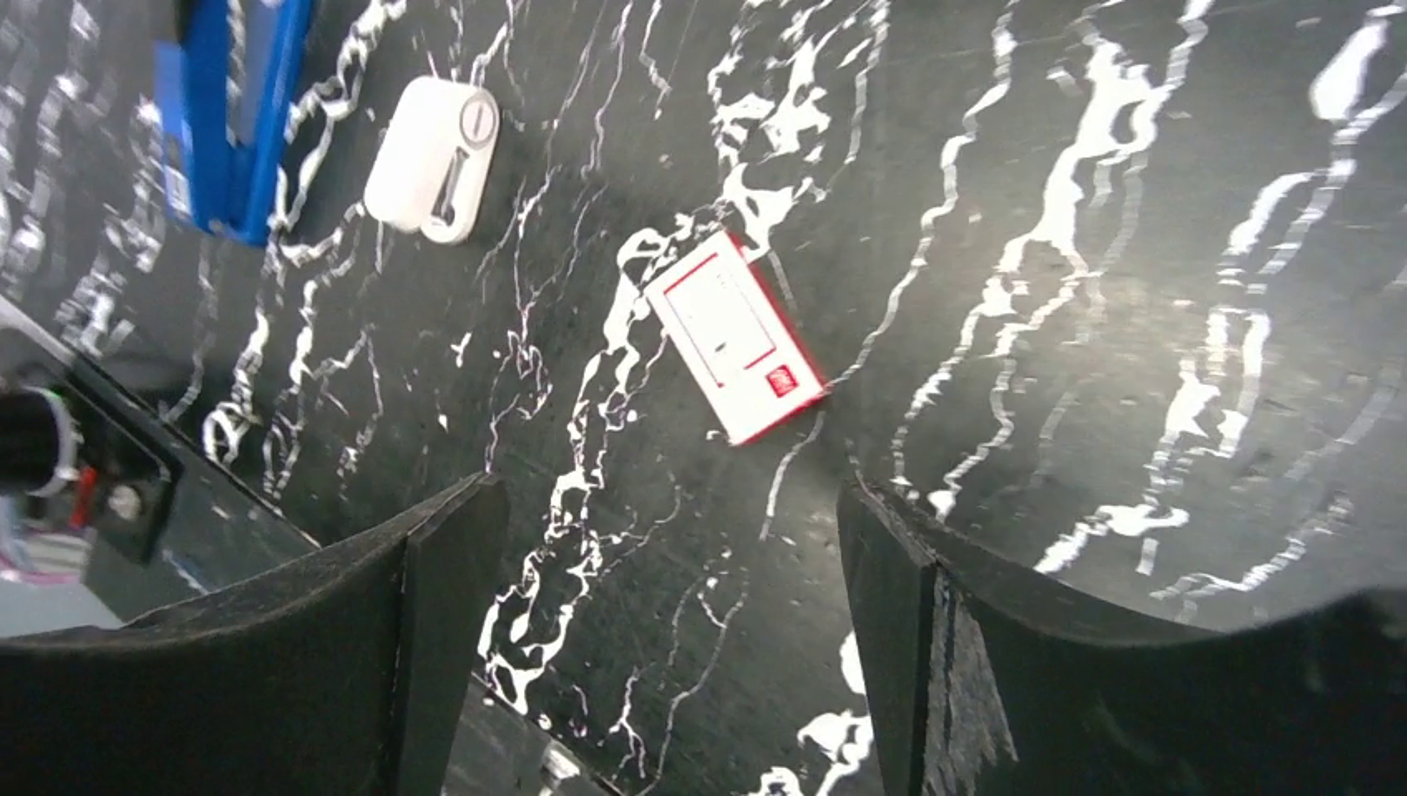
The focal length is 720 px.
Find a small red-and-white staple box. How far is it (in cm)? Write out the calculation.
Pixel: (725, 327)
Edge pixels: (685, 258), (782, 420)
Size in the image = sqrt((782 - 685)**2 + (420 - 258)**2) = 189 px
Physical size ~ 6.9 cm
Depth = focal length * physical size / size in the image = 720 * 6.9 / 189 = 26.3 cm
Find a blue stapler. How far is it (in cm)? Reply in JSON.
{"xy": [221, 148], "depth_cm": 34.1}
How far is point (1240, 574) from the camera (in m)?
0.215
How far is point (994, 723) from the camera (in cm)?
7.2
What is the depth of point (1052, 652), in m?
0.060
